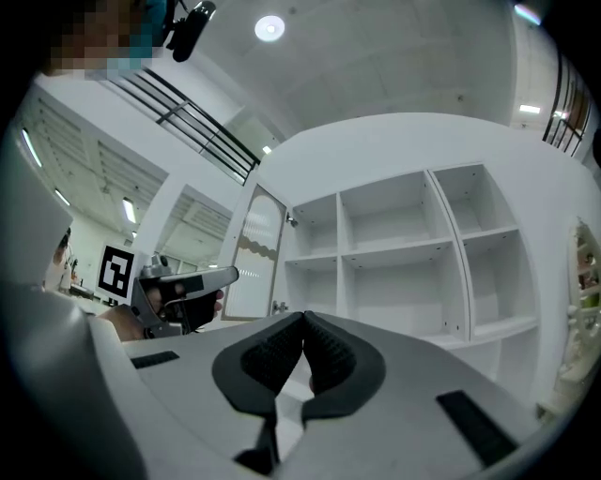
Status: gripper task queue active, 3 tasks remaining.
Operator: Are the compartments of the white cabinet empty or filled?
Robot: They appear empty.
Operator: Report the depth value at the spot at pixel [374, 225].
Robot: 75.1 centimetres.
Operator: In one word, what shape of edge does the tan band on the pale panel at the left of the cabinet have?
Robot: Wavy
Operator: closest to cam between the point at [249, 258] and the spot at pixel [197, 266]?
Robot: The point at [249, 258].
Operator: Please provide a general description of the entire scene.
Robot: The view is a wide, fisheye image of a bright indoor space, with a gripper in the foreground facing white built-in furniture on a pale wall. To the left, a hand is near another device that carries a printed marker, and part of a person's head is visible at the upper left. Dark railings and ceiling lights appear higher up.
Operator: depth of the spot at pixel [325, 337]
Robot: 7.8 centimetres.
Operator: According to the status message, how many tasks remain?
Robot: 3 tasks
